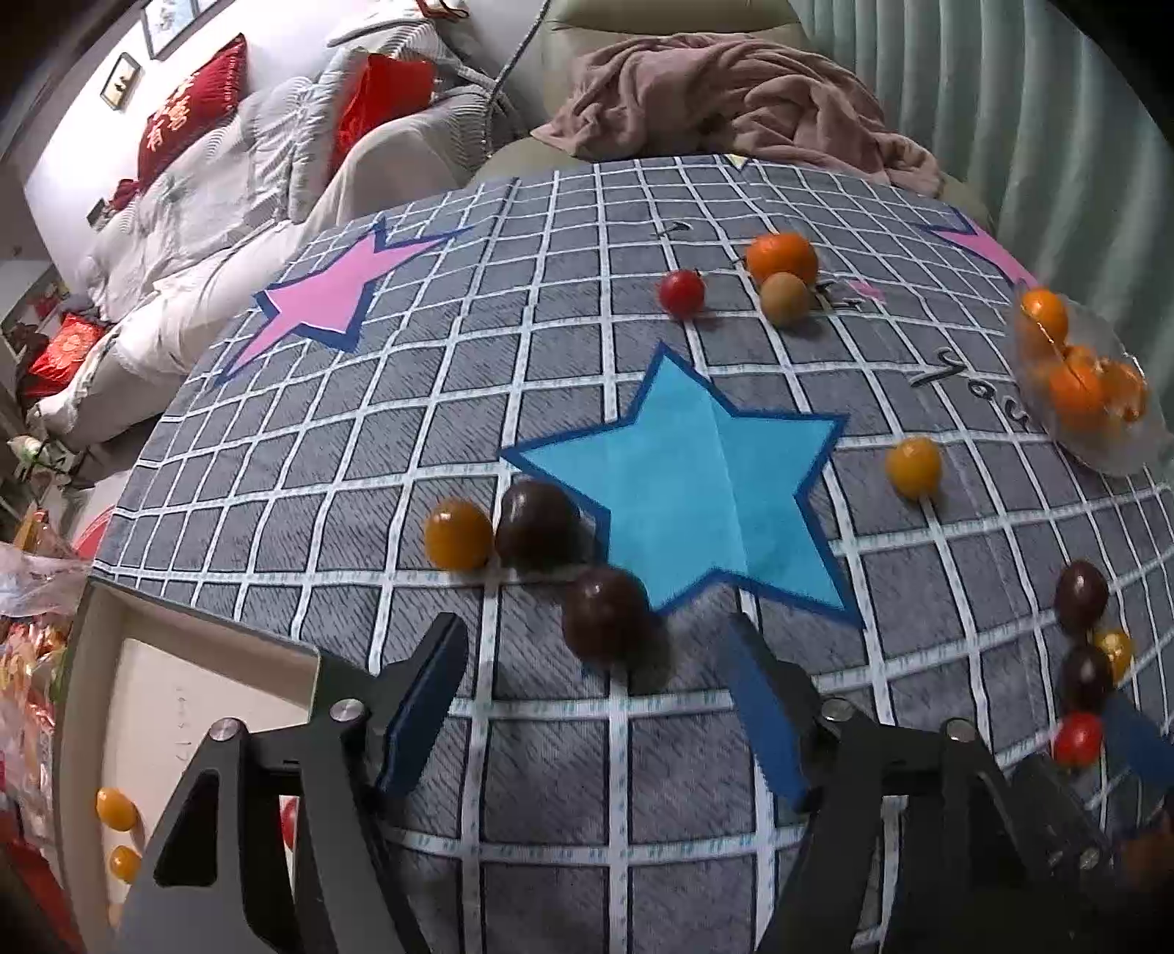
How far into the scene is the red tomato at (682, 291), counting from the camera (inches)? No need to be exact. Digits only.

8

need width of the yellow tomato at (458, 533)
Give it in inches. No need to be exact. Digits only.

1

If you stretched a string from the red tomato at (682, 291) straight to the yellow tomato at (458, 533), how long would it be (inches)? No need to be exact. Digits only.

6

